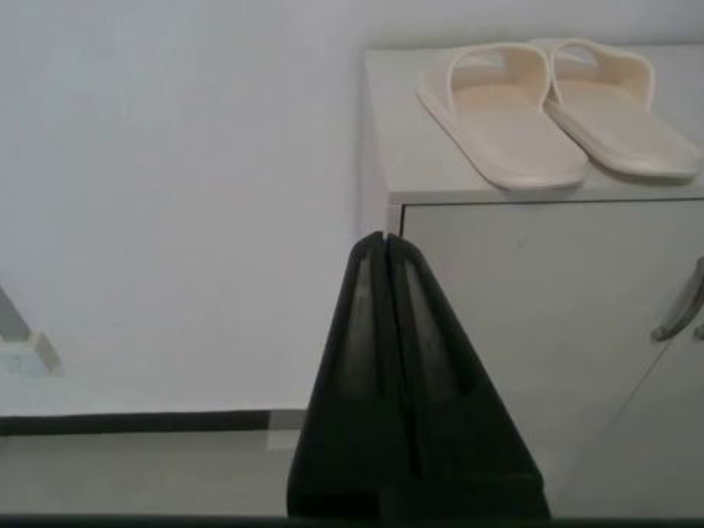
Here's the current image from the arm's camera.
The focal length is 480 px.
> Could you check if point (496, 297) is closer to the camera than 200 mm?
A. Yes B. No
B
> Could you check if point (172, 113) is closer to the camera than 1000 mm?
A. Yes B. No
A
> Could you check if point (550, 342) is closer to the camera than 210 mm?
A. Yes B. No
B
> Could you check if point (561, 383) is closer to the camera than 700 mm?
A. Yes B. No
A
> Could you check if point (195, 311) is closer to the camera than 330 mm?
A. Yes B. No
B
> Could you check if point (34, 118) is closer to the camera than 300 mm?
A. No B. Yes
A
